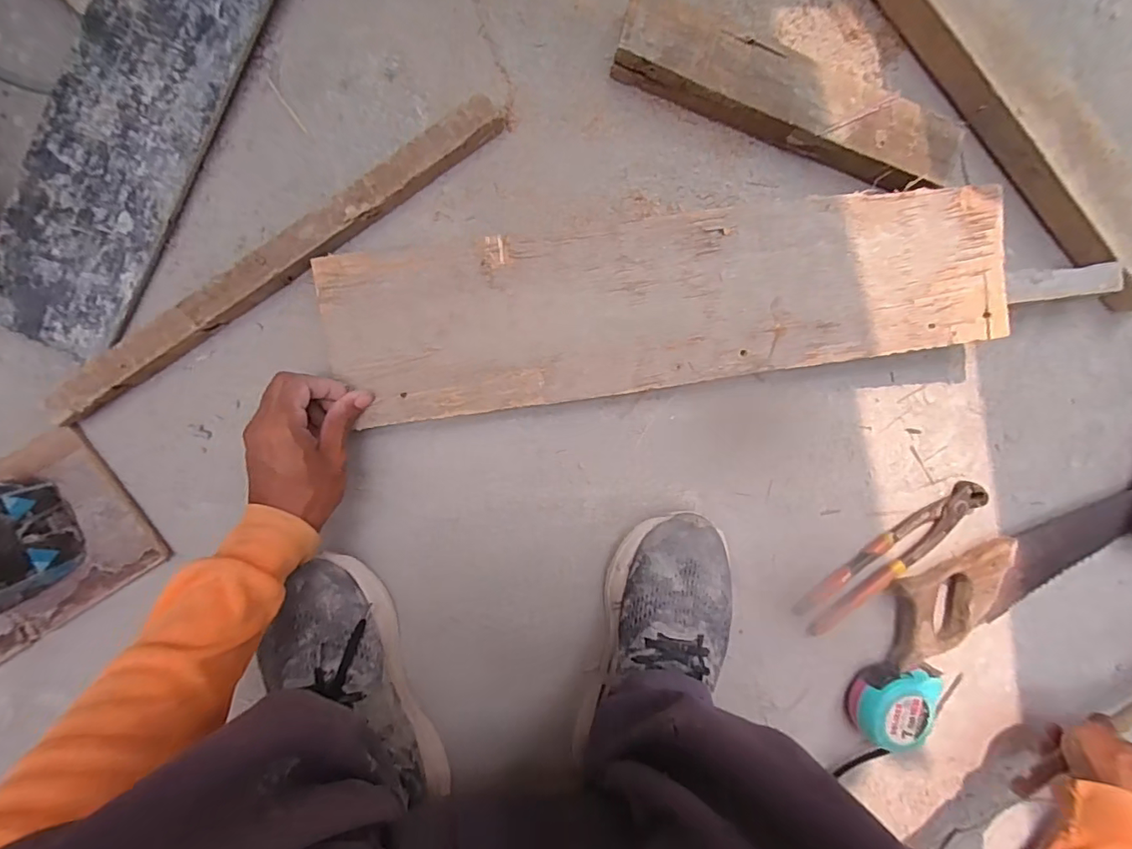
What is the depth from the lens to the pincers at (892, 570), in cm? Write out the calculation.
Edges: (807, 630), (985, 489)
Real size across the line of sight ≈ 22.6 cm
Size in the image = √((985 - 807)² + (630 - 489)²) = 227 px
Focal length ≈ 500 px
Depth = focal length · real size / size in the image = 500 · 22.6 / 227 = 49.8 cm
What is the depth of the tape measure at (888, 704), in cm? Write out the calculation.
Edges: (843, 701), (941, 701)
Real size across the line of sight ≈ 9.9 cm
Size in the image = 941 - 843 = 98 px
Depth = focal length · real size / size in the image = 500 · 9.9 / 98 = 50.5 cm
